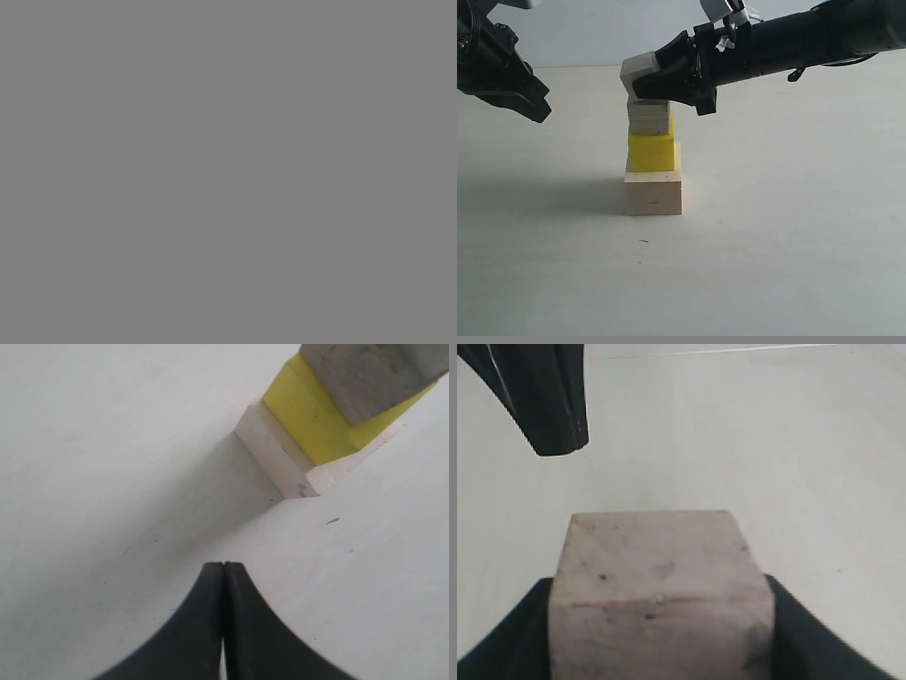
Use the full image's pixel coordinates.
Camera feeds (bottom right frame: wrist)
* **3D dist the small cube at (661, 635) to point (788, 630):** 2.1 cm
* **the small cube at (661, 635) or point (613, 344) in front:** the small cube at (661, 635)
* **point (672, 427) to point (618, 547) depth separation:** 49.3 cm
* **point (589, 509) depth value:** 48.6 cm
